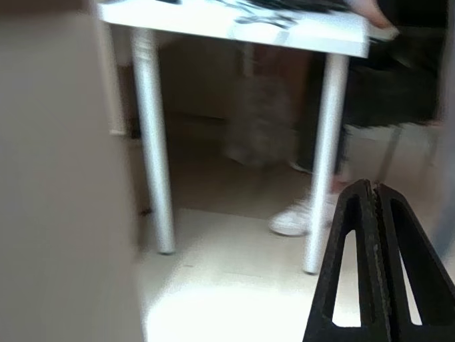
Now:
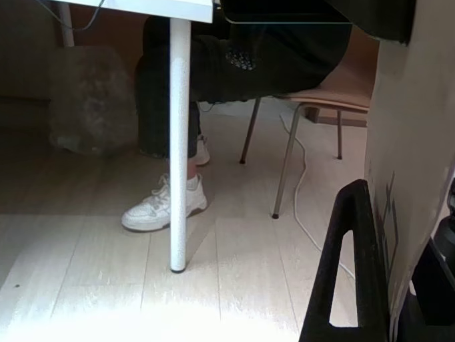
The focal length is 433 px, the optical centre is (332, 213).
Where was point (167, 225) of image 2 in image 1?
[306, 232]
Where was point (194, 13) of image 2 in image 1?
[351, 49]
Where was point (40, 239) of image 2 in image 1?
[208, 231]
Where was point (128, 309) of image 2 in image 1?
[267, 298]
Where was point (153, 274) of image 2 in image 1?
[289, 272]
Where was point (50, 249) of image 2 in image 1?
[214, 240]
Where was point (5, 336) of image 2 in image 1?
[176, 302]
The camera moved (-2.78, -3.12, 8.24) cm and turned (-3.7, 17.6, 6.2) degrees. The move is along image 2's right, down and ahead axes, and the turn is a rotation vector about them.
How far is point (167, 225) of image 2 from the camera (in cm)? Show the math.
Same point in image 1: (306, 232)
Lens distortion: small
With the camera's turn undone = (306, 232) rotated by (3.7, -17.6, -6.2) degrees = (167, 215)
Shift in y = 215 - 225 = -10 px
Pixels from centre = 215 - 213 = 2 px
Depth = (focal length · move down - pixels from centre · move ahead) / shift = (433 · (-3.12) - 2 · 8.24) / (-10) = (-1350.96 - 16.48) / (-10) = -1367.44 / (-10) = 136.7 cm
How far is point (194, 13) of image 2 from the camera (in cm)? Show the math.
Same point in image 1: (351, 49)
Lens distortion: small
With the camera's turn undone = (351, 49) rotated by (3.7, -17.6, -6.2) degrees = (193, 15)
Shift in y = 15 - 13 = 2 px, too small to triangulate
Depth by eye ≈ 83.6 cm
